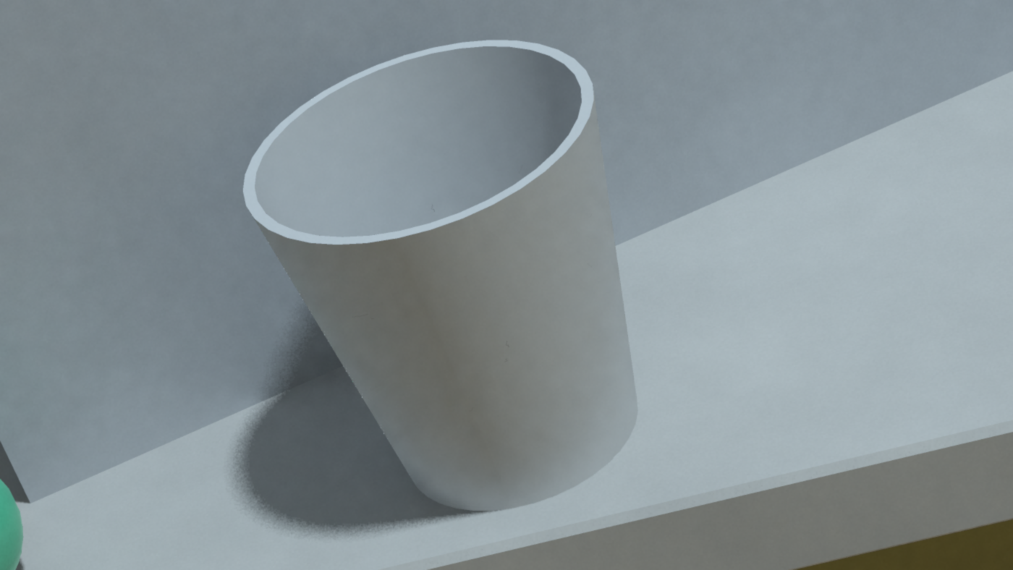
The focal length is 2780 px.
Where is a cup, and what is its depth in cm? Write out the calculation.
Position in the image: (474, 291)
Edges: (373, 67), (610, 459)
Size in the image = sqrt((610 - 373)**2 + (459 - 67)**2) = 458 px
Actual size ~ 11.8 cm
Depth = focal length * actual size / size in the image = 2780 * 11.8 / 458 = 71.6 cm
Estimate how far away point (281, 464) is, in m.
0.748
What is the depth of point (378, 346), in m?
0.672
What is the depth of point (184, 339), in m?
0.760
